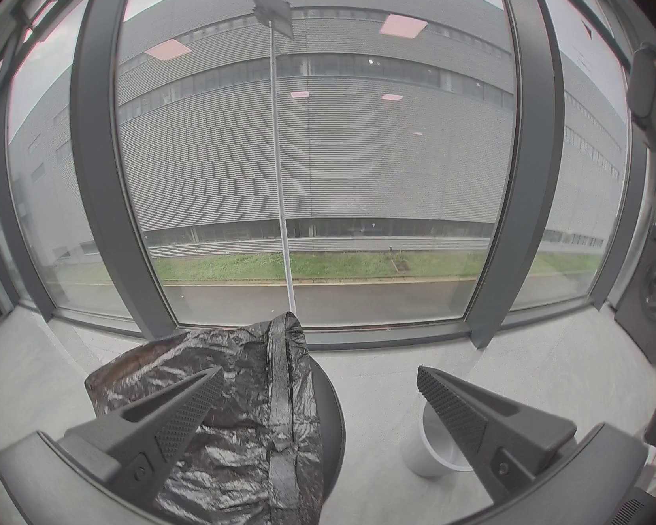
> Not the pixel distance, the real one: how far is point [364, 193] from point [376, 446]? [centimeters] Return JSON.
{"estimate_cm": 77.6}
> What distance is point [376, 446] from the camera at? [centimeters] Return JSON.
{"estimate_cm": 47.2}
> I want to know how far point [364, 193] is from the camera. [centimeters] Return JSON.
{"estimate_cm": 61.3}
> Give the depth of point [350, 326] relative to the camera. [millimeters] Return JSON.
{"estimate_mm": 858}
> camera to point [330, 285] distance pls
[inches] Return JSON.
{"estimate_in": 30.2}
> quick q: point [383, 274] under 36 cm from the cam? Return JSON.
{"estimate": false}
